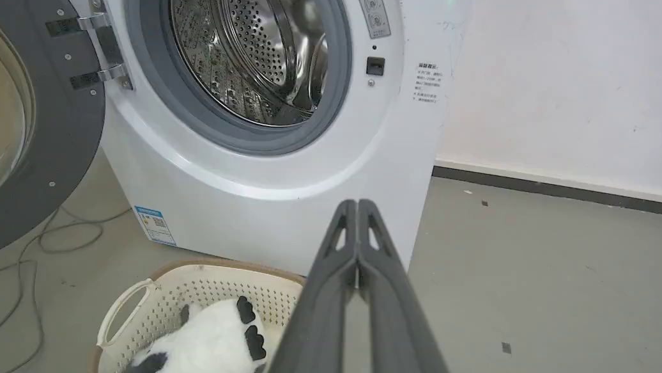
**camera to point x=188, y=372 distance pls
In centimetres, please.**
45.9

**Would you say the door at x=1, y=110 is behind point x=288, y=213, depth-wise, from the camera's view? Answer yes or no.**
No

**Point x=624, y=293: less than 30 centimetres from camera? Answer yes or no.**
No

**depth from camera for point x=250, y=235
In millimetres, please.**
654

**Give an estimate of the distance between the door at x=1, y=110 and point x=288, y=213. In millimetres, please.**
411

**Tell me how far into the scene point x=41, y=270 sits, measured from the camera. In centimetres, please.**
75.3

